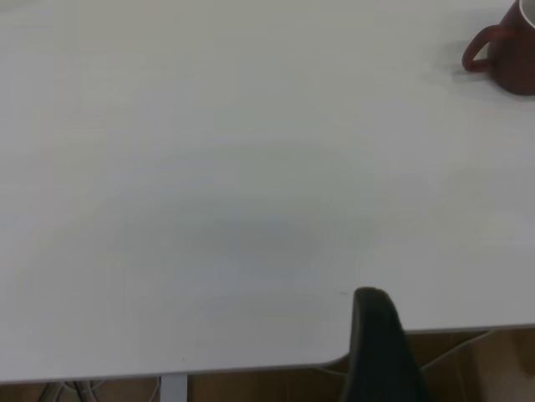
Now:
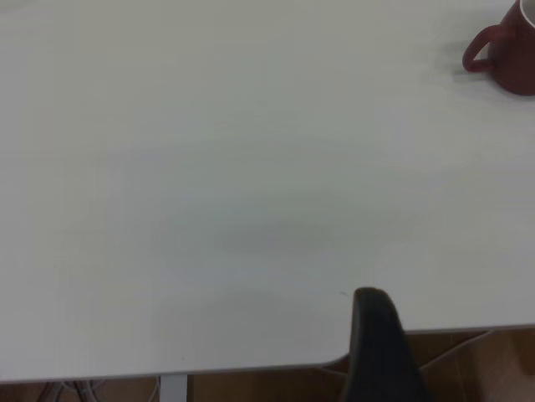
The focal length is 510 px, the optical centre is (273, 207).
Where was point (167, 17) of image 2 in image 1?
[167, 17]
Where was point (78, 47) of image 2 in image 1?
[78, 47]
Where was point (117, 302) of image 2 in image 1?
[116, 303]
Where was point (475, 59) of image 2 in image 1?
[474, 59]
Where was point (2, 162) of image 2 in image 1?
[2, 163]
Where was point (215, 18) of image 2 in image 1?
[215, 18]
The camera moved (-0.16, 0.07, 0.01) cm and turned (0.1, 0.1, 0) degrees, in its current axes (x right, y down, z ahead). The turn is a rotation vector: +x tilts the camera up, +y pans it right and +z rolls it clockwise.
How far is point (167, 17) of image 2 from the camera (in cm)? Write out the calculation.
Same point in image 1: (167, 17)
Lens distortion: small
With the camera's turn undone = (167, 17) rotated by (-0.1, -0.1, 0) degrees = (166, 18)
Parallax in x = 166 - 167 = -1 px, too small to triangulate
Estimated depth ≈ 57.2 cm
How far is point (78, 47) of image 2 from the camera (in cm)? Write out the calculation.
Same point in image 1: (78, 47)
Lens distortion: small
With the camera's turn undone = (78, 47) rotated by (-0.1, -0.1, 0) degrees = (77, 48)
Parallax in x = 77 - 78 = -1 px, too small to triangulate
Estimated depth ≈ 55.3 cm
